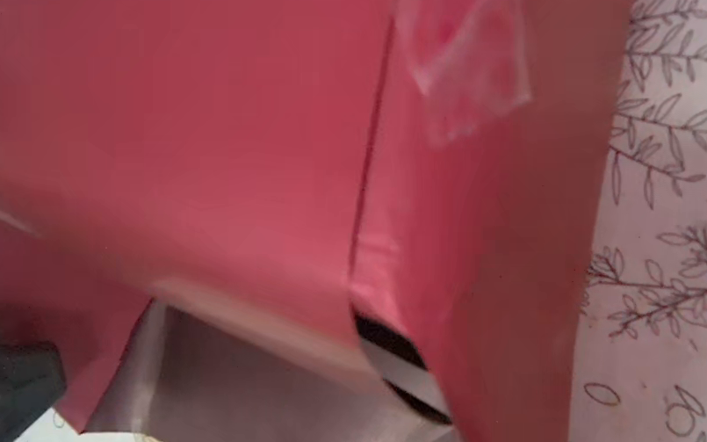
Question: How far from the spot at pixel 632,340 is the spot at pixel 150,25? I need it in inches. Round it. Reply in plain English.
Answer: The distance is about 4 inches.

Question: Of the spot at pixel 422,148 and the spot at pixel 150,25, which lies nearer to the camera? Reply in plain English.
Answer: I'd say the spot at pixel 422,148.

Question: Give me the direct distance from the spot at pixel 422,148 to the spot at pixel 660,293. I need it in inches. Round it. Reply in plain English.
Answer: It comes to 3 inches.

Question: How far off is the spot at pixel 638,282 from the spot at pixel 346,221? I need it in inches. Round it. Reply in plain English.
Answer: Around 3 inches, point to point.

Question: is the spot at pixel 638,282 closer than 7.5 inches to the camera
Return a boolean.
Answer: true

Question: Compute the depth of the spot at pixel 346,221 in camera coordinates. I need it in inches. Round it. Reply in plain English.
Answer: Around 3 inches.

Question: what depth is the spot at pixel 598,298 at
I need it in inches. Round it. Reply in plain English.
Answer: The camera is 5 inches from the spot at pixel 598,298.

